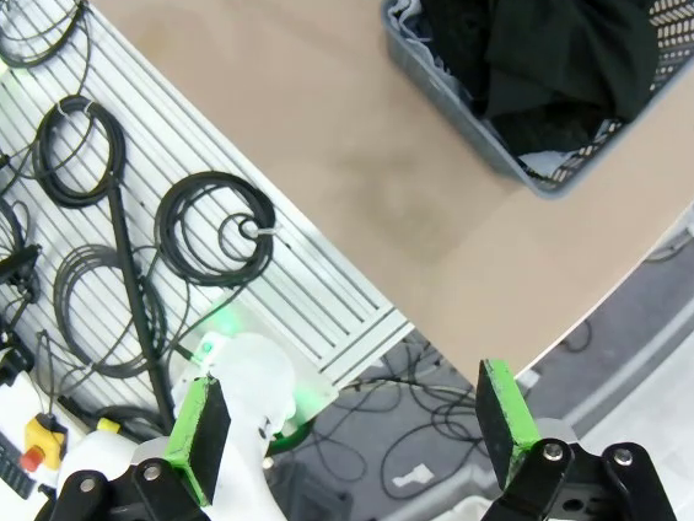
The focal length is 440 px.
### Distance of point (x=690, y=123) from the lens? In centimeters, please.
About 43.6 cm.

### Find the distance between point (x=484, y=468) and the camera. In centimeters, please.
About 156.4 cm.

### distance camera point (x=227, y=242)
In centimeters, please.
About 63.9 cm.

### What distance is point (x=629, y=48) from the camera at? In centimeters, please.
About 27.5 cm.

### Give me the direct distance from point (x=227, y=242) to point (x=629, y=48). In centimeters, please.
About 55.6 cm.

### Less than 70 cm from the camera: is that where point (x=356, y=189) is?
Yep.

